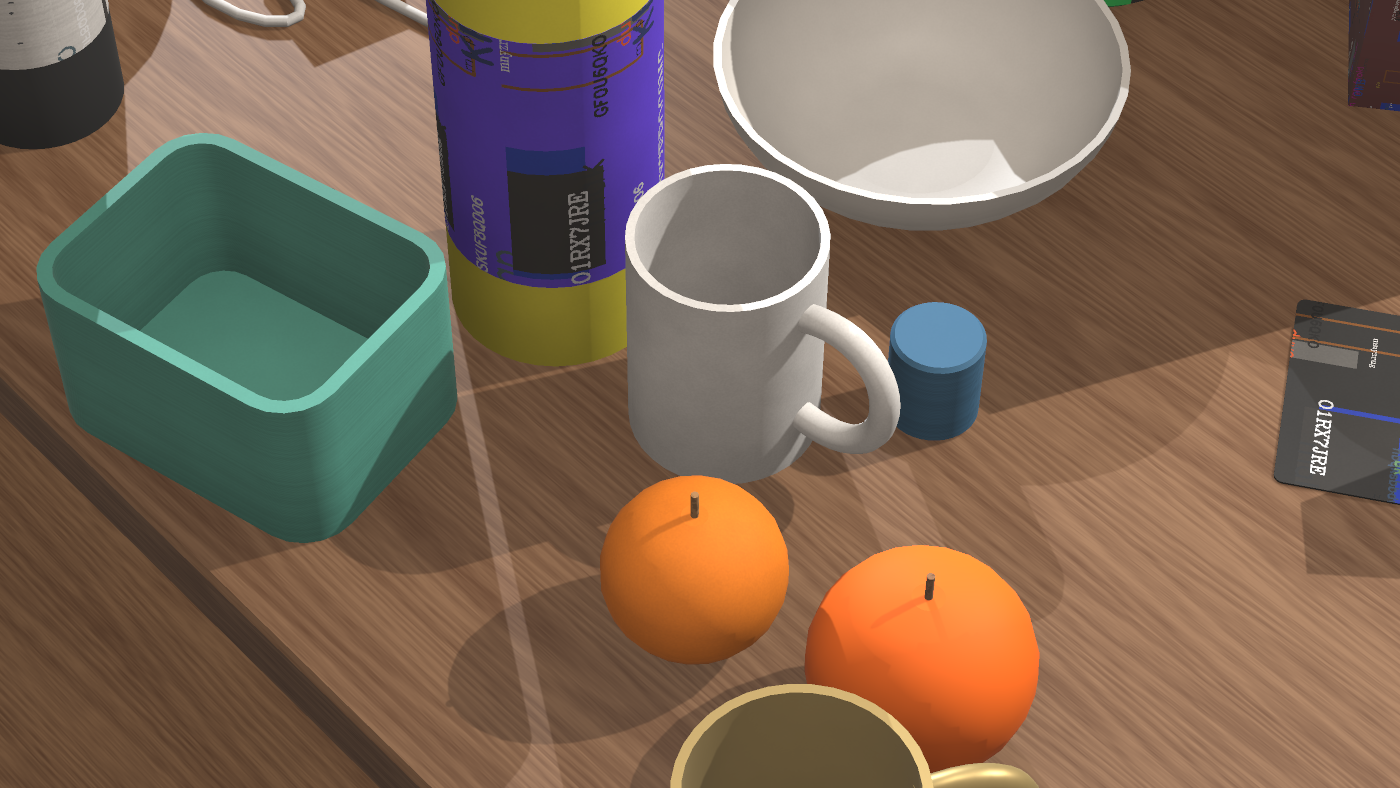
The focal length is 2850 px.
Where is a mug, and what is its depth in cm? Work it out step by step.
Position in the image: (738, 357)
Edge pixels: (705, 166), (779, 470)
Size in the image = √((779 - 705)² + (470 - 166)²) = 313 px
Actual size ≈ 10.6 cm
Depth = focal length · actual size / size in the image = 2850 · 10.6 / 313 = 96.5 cm
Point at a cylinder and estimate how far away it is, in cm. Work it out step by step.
Position in the image: (937, 369)
Edge pixels: (926, 439), (942, 303)
Size in the image = √((942 - 926)² + (439 - 303)²) = 137 px
Actual size ≈ 4.7 cm
Depth = focal length · actual size / size in the image = 2850 · 4.7 / 137 = 97.8 cm
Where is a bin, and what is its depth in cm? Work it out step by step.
Position in the image: (258, 320)
Edge pixels: (67, 228), (435, 434)
Size in the image = √((435 - 67)² + (434 - 228)²) = 422 px
Actual size ≈ 14.0 cm
Depth = focal length · actual size / size in the image = 2850 · 14.0 / 422 = 94.5 cm
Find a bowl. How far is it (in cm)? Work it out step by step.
Position in the image: (923, 100)
Edge pixels: (728, 115), (1119, 115)
Size in the image = 1119 - 728 = 391 px
Actual size ≈ 14.0 cm
Depth = focal length · actual size / size in the image = 2850 · 14.0 / 391 = 102.0 cm
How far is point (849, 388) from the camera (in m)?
0.99
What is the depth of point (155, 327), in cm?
99.8
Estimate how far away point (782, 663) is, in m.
0.91
